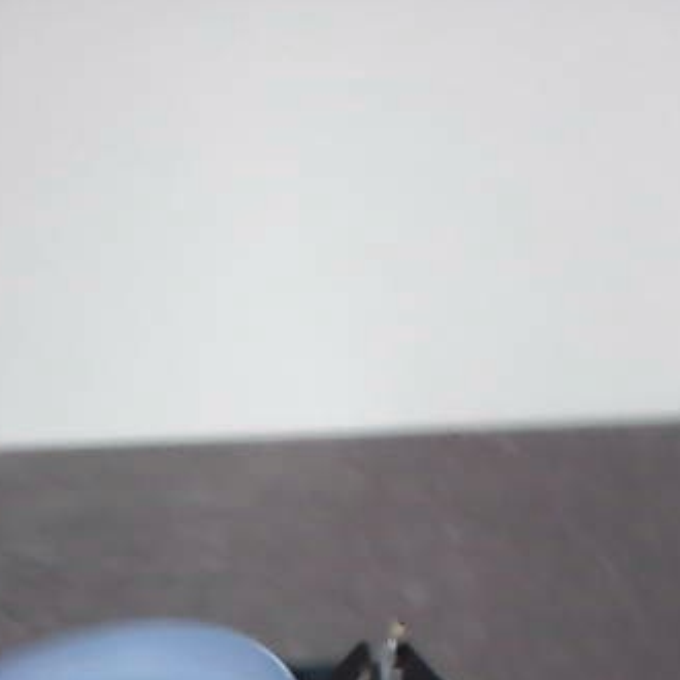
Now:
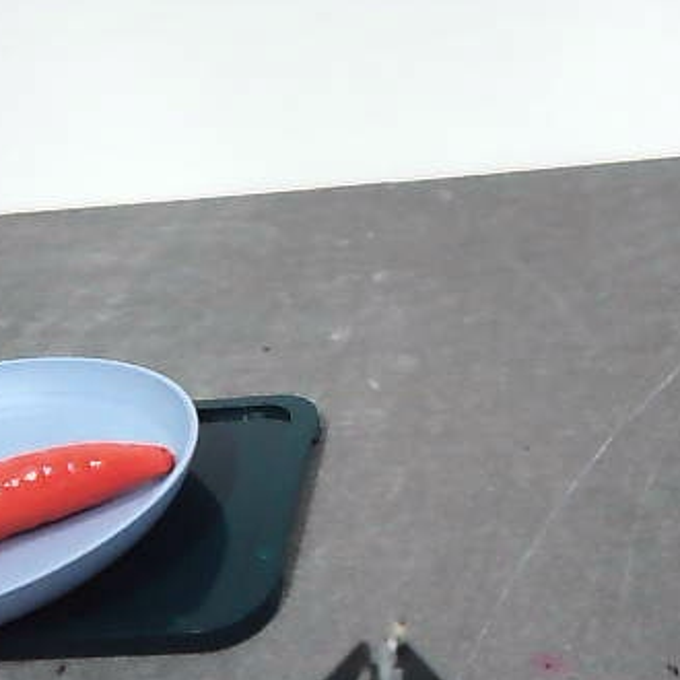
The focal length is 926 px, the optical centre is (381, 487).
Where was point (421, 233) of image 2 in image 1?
[489, 489]
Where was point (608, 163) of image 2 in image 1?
[658, 420]
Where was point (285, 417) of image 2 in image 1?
out of view
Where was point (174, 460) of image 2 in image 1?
out of view
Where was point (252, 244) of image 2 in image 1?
[338, 491]
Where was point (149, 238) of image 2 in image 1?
[247, 478]
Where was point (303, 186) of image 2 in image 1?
[383, 429]
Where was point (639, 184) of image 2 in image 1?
out of view
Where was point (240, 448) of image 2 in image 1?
out of view
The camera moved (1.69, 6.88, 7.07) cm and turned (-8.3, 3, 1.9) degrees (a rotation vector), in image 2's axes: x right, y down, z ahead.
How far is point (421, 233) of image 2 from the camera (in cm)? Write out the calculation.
Same point in image 1: (489, 489)
Lens distortion: small
Corrected for the turn = (489, 489) rotated by (8.3, -3, -1.9) degrees = (439, 351)
Parallax in y = 351 − 233 = 118 px
Pixels from centre = 351 − 487 = -136 px
Depth = (focal length × move down − pixels from centre × move ahead) ÷ parallax = (926 × 6.88 − (-136) × 7.07) ÷ 118 = (6370.88 − (-961.52)) ÷ 118 = 7332.4 ÷ 118 = 62.1 cm
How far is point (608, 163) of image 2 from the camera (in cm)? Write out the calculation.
Same point in image 1: (658, 420)
Lens distortion: small
Corrected for the turn = (658, 420) rotated by (8.3, -3, -1.9) degrees = (607, 276)
Parallax in y = 276 − 163 = 113 px
Pixels from centre = 276 − 487 = -211 px
Depth = (focal length × move down − pixels from centre × move ahead) ÷ parallax = (926 × 6.88 − (-211) × 7.07) ÷ 113 = (6370.88 − (-1491.77)) ÷ 113 = 7862.65 ÷ 113 = 69.6 cm
